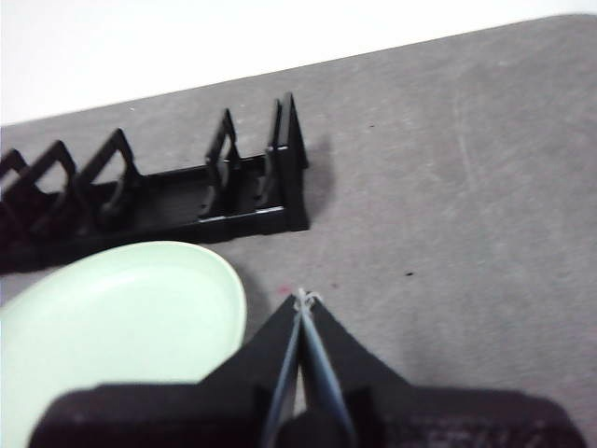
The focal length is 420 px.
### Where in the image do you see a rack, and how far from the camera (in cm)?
(x=243, y=191), 40.8 cm

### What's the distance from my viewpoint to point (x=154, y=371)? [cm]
26.6

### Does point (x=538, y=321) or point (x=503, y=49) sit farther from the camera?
point (x=503, y=49)

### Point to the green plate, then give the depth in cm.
(x=122, y=313), 31.7 cm

